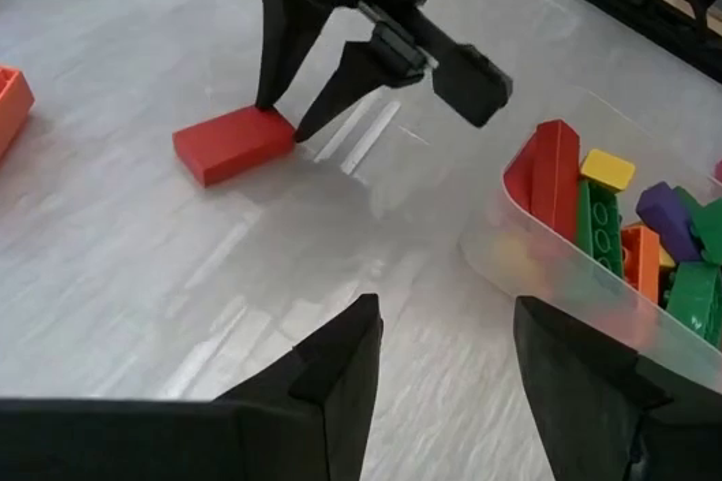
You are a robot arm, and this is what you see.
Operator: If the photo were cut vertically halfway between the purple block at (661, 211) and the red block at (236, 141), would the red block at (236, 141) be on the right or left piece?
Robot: Left.
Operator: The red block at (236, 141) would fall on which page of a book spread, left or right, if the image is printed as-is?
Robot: Left.
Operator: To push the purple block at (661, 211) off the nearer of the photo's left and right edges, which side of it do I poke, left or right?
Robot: Left.
